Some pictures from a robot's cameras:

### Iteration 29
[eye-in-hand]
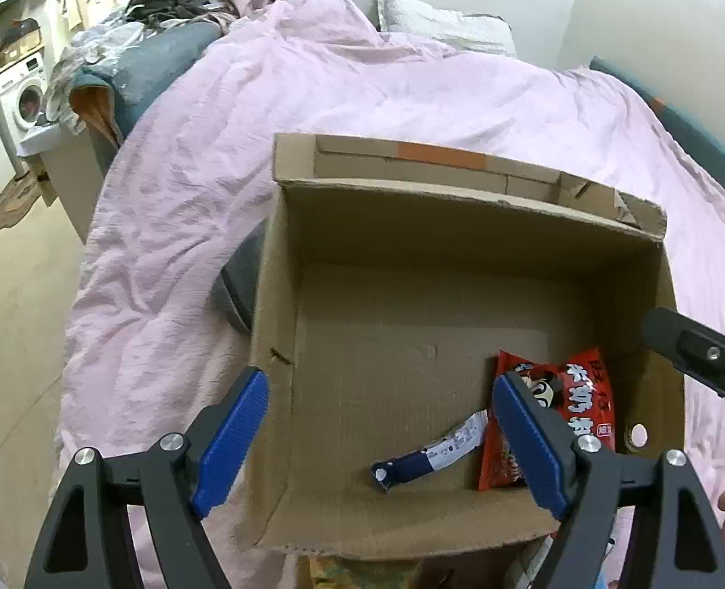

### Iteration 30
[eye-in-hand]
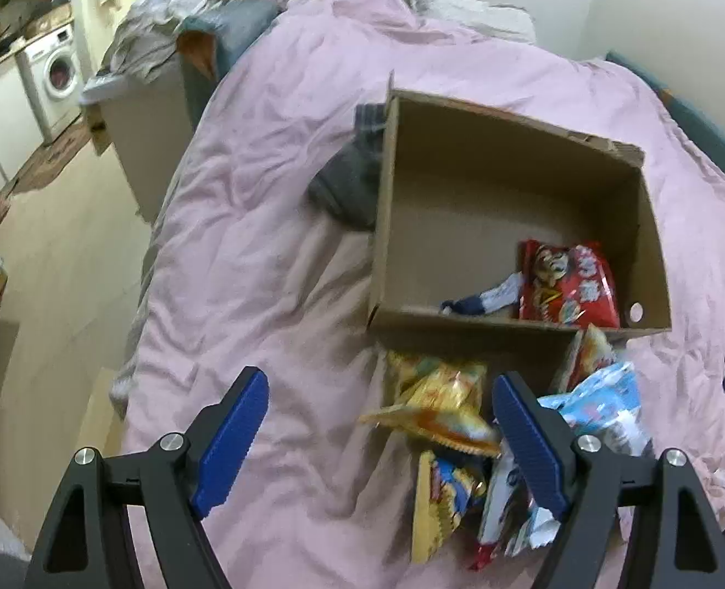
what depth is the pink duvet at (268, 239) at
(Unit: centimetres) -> 33.8
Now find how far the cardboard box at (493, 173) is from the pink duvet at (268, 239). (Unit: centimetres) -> 24.8
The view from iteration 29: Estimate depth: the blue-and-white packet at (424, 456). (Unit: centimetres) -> 20.8
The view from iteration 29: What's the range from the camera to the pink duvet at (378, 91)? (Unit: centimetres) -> 63.4
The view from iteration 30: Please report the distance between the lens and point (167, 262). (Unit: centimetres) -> 30.8
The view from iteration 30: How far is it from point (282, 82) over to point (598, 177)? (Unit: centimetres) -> 44.8
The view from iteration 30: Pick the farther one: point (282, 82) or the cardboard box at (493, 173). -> point (282, 82)
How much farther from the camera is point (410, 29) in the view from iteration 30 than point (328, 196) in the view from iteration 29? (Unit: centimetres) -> 58.2
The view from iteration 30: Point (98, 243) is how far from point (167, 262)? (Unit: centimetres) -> 101.3
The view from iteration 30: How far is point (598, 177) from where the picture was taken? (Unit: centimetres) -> 29.1
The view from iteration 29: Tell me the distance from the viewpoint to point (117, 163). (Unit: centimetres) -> 28.3
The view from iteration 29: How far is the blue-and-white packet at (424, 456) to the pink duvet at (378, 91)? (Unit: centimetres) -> 69.2
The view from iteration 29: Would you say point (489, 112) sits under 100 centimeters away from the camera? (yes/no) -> Yes.
